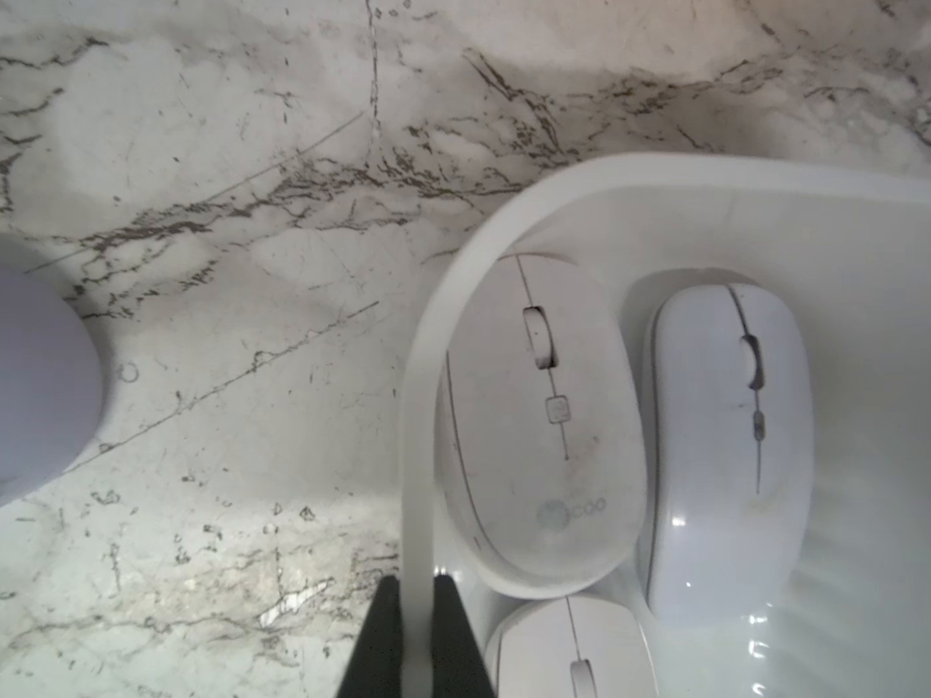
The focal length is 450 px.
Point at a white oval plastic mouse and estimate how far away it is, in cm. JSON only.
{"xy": [727, 368], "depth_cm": 12.8}
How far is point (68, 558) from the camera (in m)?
0.13
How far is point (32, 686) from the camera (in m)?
0.13
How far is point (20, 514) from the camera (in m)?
0.13
